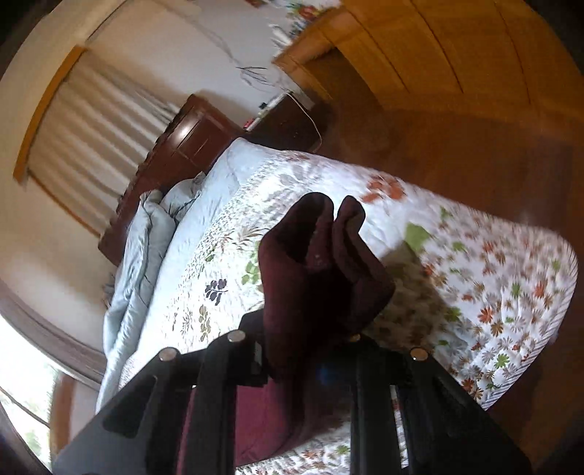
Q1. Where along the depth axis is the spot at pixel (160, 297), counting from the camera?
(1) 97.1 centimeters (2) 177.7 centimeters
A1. 1

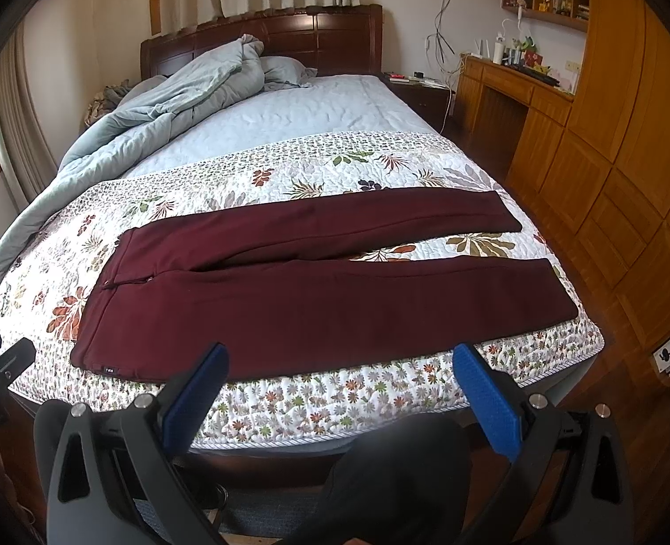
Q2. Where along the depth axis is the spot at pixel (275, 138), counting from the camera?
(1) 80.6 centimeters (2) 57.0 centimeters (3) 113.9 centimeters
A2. 1

